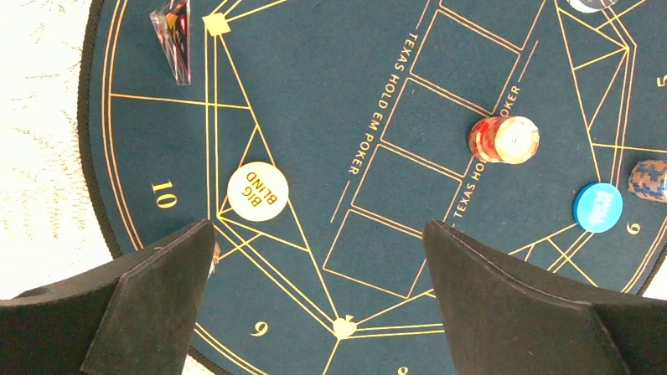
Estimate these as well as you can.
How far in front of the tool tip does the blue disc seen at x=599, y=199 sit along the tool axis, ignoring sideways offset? 12.7 cm
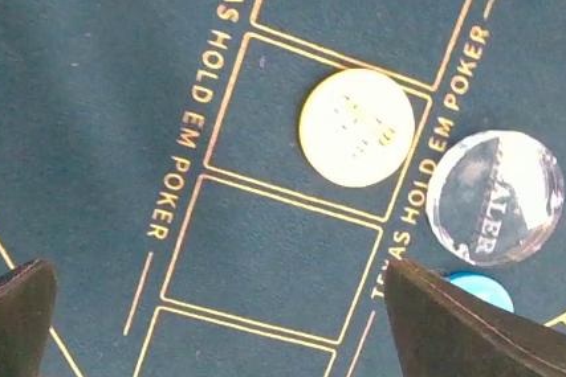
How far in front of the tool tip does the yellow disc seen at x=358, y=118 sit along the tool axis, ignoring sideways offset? 10.4 cm
